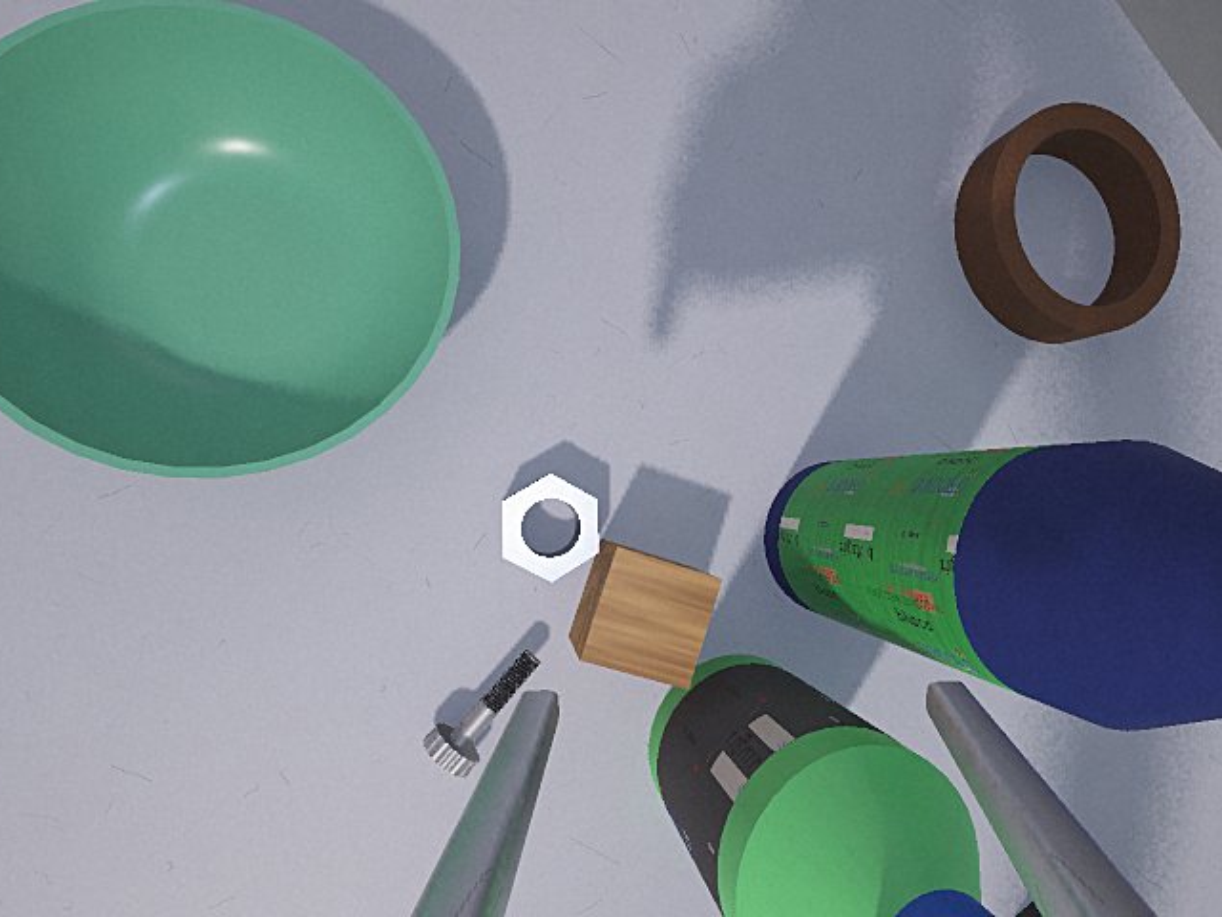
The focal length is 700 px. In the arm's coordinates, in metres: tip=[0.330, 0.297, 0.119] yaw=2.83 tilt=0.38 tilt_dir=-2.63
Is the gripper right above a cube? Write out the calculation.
Cube: at (644, 614)
Spot straight below the gripper: (640, 611)
Error right in the picture ≈ 0.002 m
Error up in the picture ≈ -0.002 m
Picture right, in the arm's axes = (cos(yaw), sin(yaw)) = (cos(2.83), sin(2.83)) = (-0.952, 0.307)
Picture up, in the arm's axes = (-sin(yaw), cos(yaw)) = (-0.307, -0.952)
Move = error right × picture right + error up × picture up = 0.002 × (-0.952, 0.307) + (-0.002) × (-0.307, -0.952) = (-0.001, 0.003) m
New position = tip + move = (0.330, 0.297) + (-0.001, 0.003) = (0.329, 0.300) m
Length of the move = √((-0.001)² + 0.003²) = 0.003 m
Lined up (within 0.02 m)? 0.003 < 0.02, so yes
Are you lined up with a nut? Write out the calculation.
Nut: at (568, 556)
Spot straight below the gripper: (640, 611)
Error right in the picture ≈ -0.021 m
Error up in the picture ≈ 0.016 m
Picture right, in the arm's axes = (cos(yaw), sin(yaw)) = (cos(2.83), sin(2.83)) = (-0.952, 0.307)
Picture up, in the arm's axes = (-sin(yaw), cos(yaw)) = (-0.307, -0.952)
Move = error right × picture right + error up × picture up = -0.021 × (-0.952, 0.307) + 0.016 × (-0.307, -0.952) = (0.015, -0.022) m
New position = tip + move = (0.330, 0.297) + (0.015, -0.022) = (0.345, 0.275) m
Length of the move = √(0.015² + (-0.022)²) = 0.027 m
Lined up (within 0.02 m)? 0.027 ≥ 0.02, so no
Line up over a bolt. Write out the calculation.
Bolt: at (461, 736)
Spot straight below the gripper: (640, 611)
Error right in the picture ≈ -0.056 m
Error up in the picture ≈ -0.042 m
Picture right, in the arm's axes = (cos(yaw), sin(yaw)) = (cos(2.83), sin(2.83)) = (-0.952, 0.307)
Picture up, in the arm's axes = (-sin(yaw), cos(yaw)) = (-0.307, -0.952)
Move = error right × picture right + error up × picture up = -0.056 × (-0.952, 0.307) + (-0.042) × (-0.307, -0.952) = (0.066, 0.023) m
New position = tip + move = (0.330, 0.297) + (0.066, 0.023) = (0.396, 0.320) m
Length of the move = √(0.066² + 0.023²) = 0.070 m
Lined up before the move (within 0.02 m)? 0.070 ≥ 0.02, so no
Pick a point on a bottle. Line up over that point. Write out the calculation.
Bottle: at (806, 803)
Spot straight below the gripper: (640, 611)
Error right in the picture ≈ 0.026 m
Error up in the picture ≈ -0.036 m
Picture right, in the arm's axes = (cos(yaw), sin(yaw)) = (cos(2.83), sin(2.83)) = (-0.952, 0.307)
Picture up, in the arm's axes = (-sin(yaw), cos(yaw)) = (-0.307, -0.952)
Move = error right × picture right + error up × picture up = 0.026 × (-0.952, 0.307) + (-0.036) × (-0.307, -0.952) = (-0.014, 0.042) m
New position = tip + move = (0.330, 0.297) + (-0.014, 0.042) = (0.316, 0.339) m
Length of the move = √((-0.014)² + 0.042²) = 0.044 m
Lined up before the move (within 0.02 m)? 0.044 ≥ 0.02, so no
